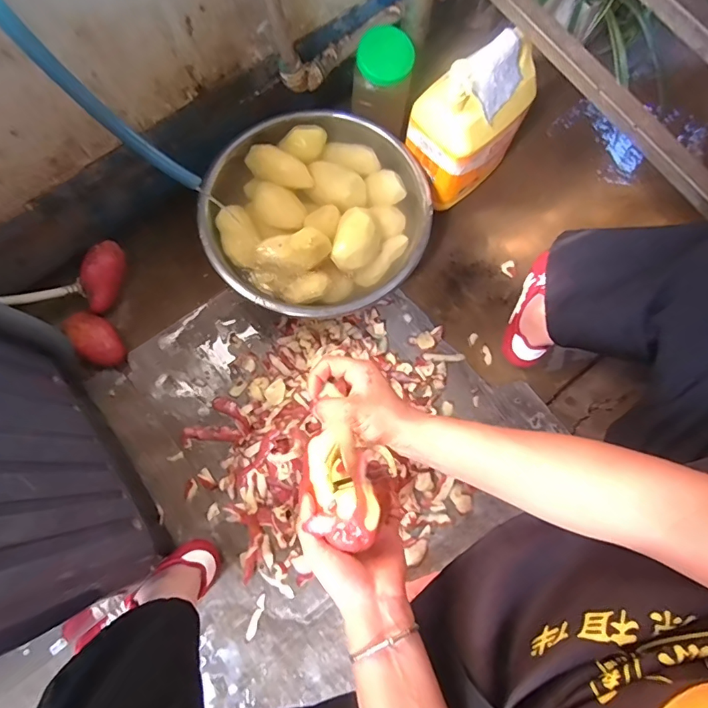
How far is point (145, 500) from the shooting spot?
76.5cm

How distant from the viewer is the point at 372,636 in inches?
14.67

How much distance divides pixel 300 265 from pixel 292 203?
0.13m

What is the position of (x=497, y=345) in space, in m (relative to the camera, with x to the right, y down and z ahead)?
(0.265, -0.015, 0.857)

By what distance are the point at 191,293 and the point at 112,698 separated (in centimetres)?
63.6

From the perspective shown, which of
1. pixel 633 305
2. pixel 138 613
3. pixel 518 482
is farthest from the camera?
pixel 138 613

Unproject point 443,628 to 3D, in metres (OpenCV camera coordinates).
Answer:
(0.083, 0.255, 0.431)

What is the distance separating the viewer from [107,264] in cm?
81.8

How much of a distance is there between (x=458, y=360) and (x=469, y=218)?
291mm

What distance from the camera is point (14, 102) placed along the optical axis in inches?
22.32

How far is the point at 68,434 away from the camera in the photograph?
1.990ft

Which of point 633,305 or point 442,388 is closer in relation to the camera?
point 633,305

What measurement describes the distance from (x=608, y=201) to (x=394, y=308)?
53.3cm

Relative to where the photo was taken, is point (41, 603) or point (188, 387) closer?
point (41, 603)

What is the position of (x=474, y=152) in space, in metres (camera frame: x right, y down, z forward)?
(0.195, -0.326, 0.747)

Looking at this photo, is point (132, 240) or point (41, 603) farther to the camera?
point (132, 240)

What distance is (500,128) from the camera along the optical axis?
0.74 meters

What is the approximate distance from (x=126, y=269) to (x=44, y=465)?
44.3cm

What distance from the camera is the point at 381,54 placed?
2.608 ft

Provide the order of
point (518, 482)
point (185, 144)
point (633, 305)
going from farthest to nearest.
point (185, 144) → point (633, 305) → point (518, 482)

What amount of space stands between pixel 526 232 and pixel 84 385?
89.0 centimetres

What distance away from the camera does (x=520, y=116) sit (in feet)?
2.52

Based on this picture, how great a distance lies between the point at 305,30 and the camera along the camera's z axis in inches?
29.34
